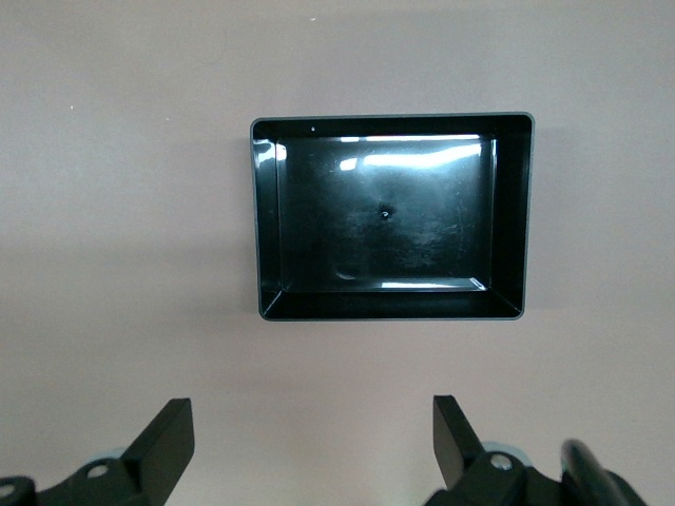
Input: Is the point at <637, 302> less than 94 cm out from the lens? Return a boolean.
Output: true
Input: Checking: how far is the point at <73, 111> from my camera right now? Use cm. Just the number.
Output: 57.3
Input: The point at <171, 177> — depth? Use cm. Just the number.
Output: 58.3
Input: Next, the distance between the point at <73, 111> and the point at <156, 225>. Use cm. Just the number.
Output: 19.6
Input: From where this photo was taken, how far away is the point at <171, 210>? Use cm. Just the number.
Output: 59.0
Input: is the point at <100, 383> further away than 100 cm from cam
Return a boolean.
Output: false
